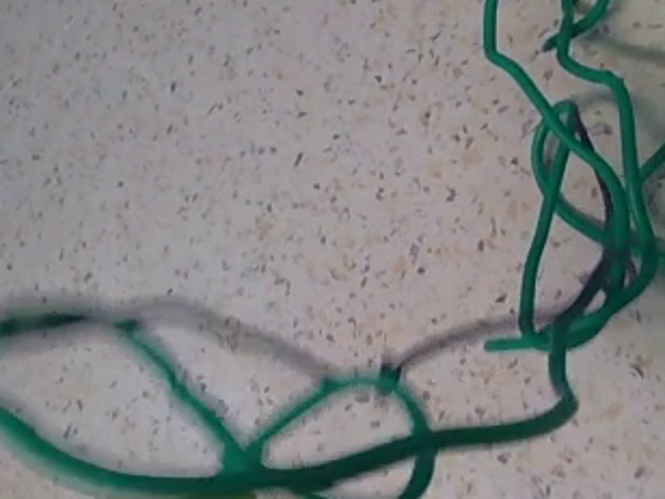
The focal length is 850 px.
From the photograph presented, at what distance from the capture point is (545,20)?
21.2 cm

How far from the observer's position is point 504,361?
0.202 m

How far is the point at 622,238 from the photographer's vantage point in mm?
186

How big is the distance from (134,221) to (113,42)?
3.10 inches

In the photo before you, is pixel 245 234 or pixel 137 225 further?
pixel 137 225

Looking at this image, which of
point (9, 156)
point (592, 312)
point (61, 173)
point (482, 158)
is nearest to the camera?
point (592, 312)

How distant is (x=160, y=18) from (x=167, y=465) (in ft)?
0.525

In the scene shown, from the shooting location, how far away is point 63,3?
0.370 metres

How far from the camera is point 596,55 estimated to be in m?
0.200

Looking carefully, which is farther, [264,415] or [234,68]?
[234,68]

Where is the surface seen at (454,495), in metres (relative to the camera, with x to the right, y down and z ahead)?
(0.030, 0.059, 0.204)

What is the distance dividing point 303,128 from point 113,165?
9.3 cm

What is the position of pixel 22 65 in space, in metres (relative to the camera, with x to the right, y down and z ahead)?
(-0.129, -0.078, 0.381)

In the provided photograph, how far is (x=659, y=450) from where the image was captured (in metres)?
0.173

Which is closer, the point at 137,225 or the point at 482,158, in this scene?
the point at 482,158

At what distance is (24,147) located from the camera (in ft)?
1.201

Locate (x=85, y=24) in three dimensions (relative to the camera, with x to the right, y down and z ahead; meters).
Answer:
(-0.097, -0.090, 0.355)

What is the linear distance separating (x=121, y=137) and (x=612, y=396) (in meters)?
0.210

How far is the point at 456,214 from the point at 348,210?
3.7 centimetres

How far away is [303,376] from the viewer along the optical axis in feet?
0.798

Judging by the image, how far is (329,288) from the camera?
243 mm

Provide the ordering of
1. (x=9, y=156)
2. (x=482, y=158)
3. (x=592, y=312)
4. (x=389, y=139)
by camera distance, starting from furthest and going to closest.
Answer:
(x=9, y=156) → (x=389, y=139) → (x=482, y=158) → (x=592, y=312)

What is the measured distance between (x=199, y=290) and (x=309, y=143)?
2.36 inches
